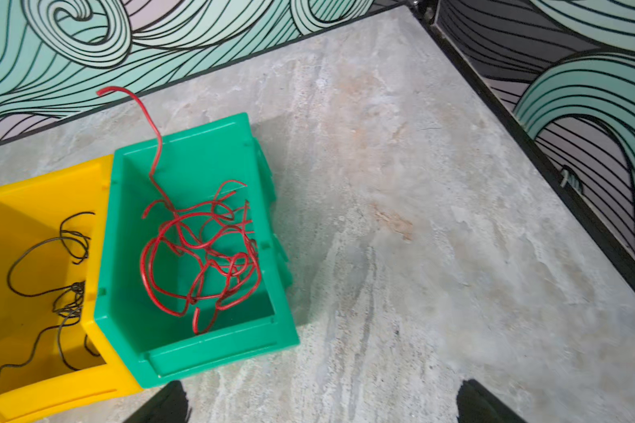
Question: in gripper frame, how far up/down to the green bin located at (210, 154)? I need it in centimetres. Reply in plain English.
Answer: The gripper's vertical error to the green bin located at (210, 154), expressed in its own frame, is 4.0 centimetres up.

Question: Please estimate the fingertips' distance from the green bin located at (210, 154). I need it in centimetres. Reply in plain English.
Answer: From the end effector fingertips to the green bin located at (210, 154) it is 22.2 centimetres.

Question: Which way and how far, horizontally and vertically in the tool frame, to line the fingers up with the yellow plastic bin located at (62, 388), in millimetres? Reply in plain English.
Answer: To line the gripper up with the yellow plastic bin located at (62, 388) in its own frame, it should move 189 millimetres left and 95 millimetres down.

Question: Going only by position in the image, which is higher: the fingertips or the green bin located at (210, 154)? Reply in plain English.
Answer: In the image, the green bin located at (210, 154) appears higher than the fingertips.

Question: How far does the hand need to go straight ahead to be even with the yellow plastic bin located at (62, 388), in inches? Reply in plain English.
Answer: The forward distance from the fingertips along the gripper's pointing direction to the yellow plastic bin located at (62, 388) is 2.9 inches.

